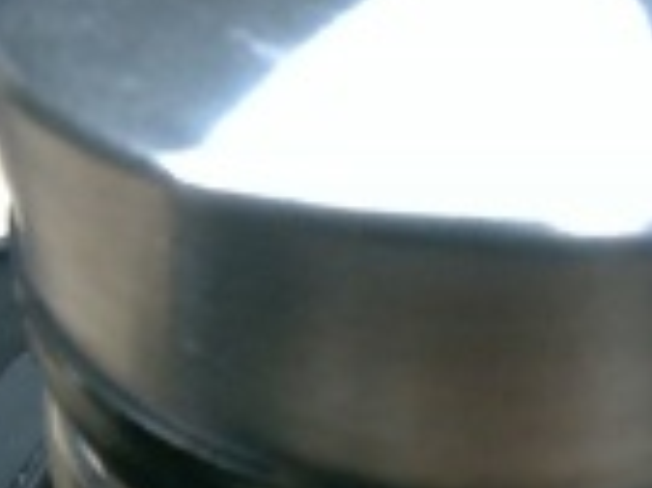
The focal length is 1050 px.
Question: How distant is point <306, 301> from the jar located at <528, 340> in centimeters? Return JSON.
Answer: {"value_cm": 1.1}

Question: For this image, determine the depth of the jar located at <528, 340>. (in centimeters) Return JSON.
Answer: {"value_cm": 4.8}

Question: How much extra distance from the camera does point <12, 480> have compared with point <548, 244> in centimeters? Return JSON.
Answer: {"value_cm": 3.4}

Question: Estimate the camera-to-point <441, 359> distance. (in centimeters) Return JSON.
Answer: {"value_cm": 5.0}

